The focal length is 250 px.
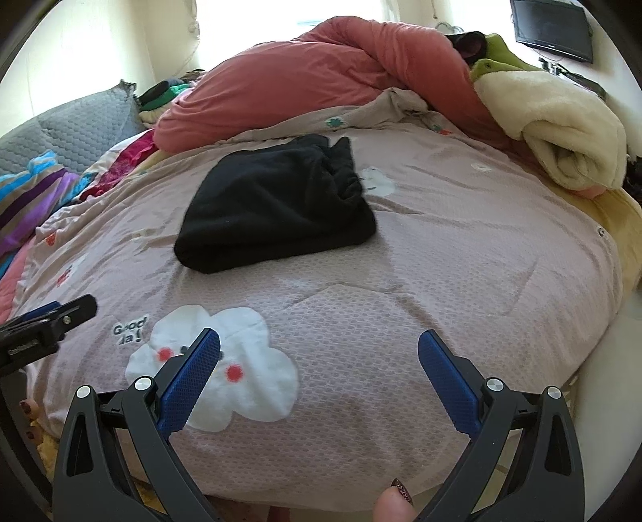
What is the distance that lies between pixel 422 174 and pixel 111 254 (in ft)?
1.64

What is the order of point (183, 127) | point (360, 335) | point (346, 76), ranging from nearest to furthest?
point (360, 335)
point (346, 76)
point (183, 127)

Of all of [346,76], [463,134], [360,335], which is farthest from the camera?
[346,76]

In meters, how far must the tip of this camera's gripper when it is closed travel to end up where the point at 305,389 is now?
0.04

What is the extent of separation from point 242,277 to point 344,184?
12.6 cm

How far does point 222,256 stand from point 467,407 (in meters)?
0.23

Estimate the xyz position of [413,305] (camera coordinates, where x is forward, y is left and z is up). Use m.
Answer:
(0.165, -0.068, -0.030)

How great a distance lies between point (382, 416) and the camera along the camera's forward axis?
120 mm

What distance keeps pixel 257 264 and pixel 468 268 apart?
0.19m

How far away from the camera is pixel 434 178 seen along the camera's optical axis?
0.987 feet

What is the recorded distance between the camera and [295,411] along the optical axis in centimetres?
12.7

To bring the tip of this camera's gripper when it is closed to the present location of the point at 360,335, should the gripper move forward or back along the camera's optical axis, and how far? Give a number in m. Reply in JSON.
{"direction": "forward", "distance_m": 0.026}

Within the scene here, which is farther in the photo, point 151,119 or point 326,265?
point 151,119

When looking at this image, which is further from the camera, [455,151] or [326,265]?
[455,151]

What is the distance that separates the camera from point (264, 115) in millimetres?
514

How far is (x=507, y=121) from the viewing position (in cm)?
27.7

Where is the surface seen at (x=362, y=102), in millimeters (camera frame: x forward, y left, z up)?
(500, -106, 390)

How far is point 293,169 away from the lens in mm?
249

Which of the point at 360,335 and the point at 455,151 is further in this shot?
the point at 455,151

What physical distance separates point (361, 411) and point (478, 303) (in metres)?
0.12

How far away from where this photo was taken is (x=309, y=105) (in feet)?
1.64

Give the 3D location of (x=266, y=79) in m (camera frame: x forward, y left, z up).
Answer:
(0.460, 0.125, 0.441)

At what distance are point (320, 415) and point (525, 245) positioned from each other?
243mm

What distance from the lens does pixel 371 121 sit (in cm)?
49.8

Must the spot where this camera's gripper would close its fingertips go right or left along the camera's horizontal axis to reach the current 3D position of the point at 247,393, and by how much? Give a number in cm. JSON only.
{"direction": "left", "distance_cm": 4.6}

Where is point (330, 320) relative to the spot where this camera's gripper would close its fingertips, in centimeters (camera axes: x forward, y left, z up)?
(3.8, -0.7, -0.2)

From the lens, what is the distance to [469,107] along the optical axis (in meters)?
0.37
